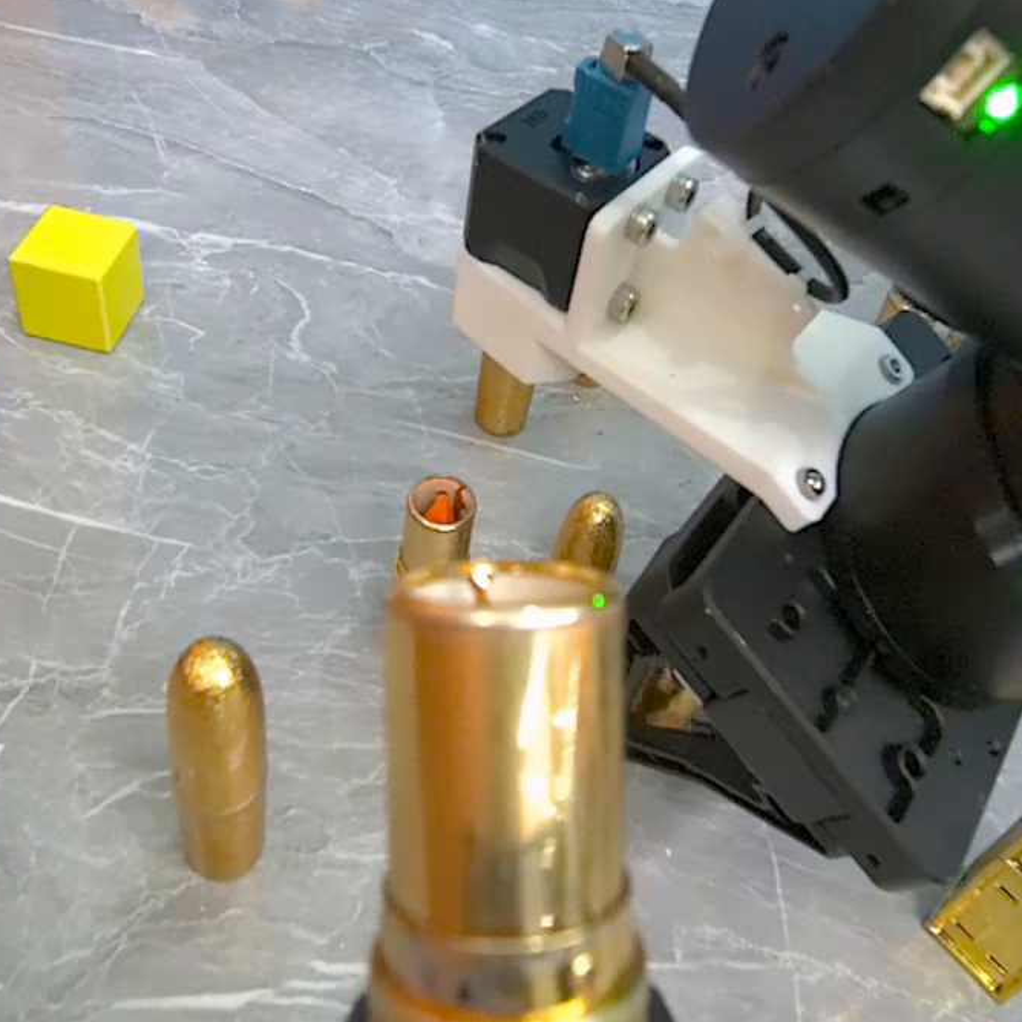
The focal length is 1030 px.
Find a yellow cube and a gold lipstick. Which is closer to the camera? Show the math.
Yellow cube: pixel (78, 284), depth ≈ 32.0 cm
Gold lipstick: pixel (507, 959), depth ≈ 6.5 cm
Depths: 6.5 < 32.0
Closer to the camera: gold lipstick
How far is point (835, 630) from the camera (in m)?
0.187
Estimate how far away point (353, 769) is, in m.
0.258
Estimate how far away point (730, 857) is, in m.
0.259
